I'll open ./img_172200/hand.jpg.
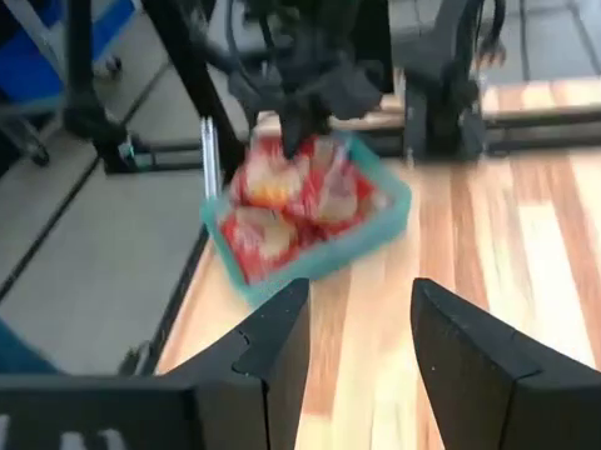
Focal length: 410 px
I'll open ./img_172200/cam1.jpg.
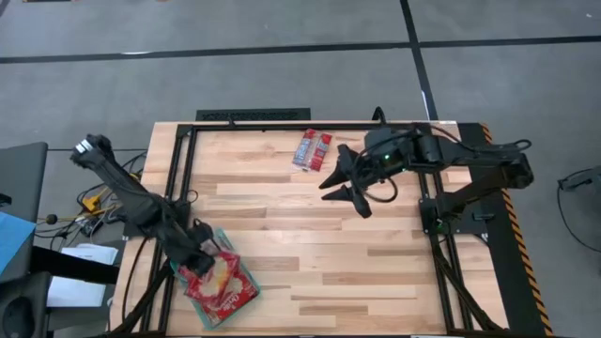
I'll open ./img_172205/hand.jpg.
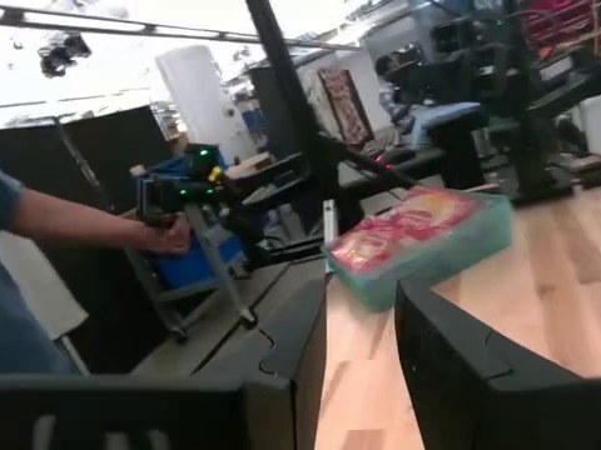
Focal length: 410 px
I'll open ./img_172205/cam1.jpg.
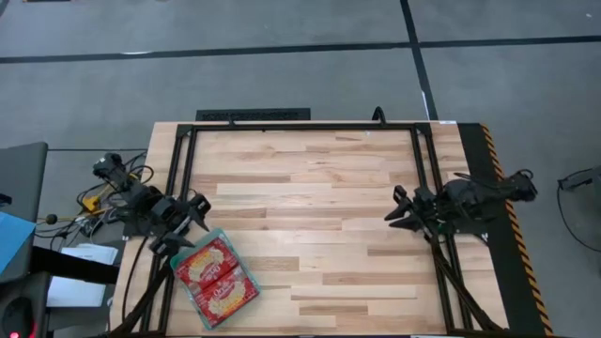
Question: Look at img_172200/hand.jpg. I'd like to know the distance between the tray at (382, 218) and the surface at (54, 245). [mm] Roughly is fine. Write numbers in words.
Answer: two thousand two hundred eighteen millimetres

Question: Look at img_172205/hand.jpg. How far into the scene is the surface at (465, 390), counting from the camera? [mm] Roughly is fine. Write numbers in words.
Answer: sixty-three millimetres

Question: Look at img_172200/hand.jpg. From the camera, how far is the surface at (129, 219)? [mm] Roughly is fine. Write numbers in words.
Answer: two thousand two hundred five millimetres

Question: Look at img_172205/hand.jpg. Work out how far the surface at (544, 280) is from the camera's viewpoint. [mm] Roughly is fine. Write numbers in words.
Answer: four hundred fifty-nine millimetres

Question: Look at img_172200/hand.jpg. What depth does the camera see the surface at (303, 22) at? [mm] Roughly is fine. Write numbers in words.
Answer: three hundred seventy-nine millimetres

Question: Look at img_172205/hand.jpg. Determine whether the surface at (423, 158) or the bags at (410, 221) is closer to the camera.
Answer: the bags at (410, 221)

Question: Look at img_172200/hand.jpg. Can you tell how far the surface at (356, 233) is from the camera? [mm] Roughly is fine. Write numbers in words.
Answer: five hundred four millimetres

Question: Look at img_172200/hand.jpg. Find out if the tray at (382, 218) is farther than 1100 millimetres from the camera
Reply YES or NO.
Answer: NO

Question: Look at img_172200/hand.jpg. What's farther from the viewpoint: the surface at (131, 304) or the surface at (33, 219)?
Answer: the surface at (33, 219)

